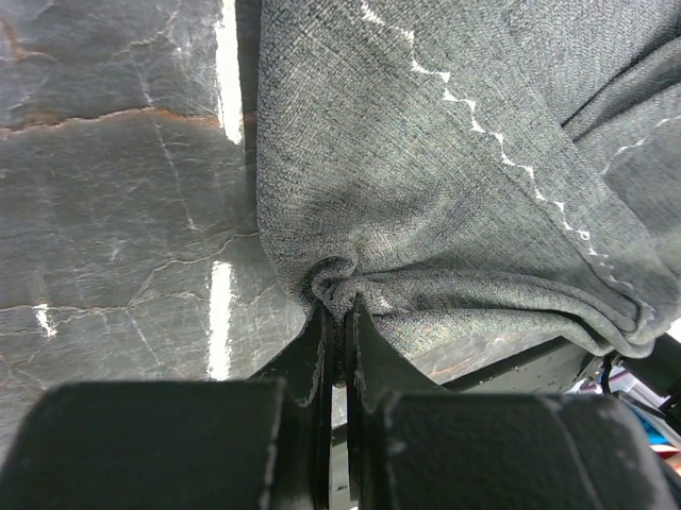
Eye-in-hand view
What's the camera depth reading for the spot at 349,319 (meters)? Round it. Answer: 0.12 m
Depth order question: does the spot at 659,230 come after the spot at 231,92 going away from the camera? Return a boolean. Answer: true
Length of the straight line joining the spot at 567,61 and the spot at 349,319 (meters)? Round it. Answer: 0.13 m
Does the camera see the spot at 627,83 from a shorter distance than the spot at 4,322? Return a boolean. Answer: false
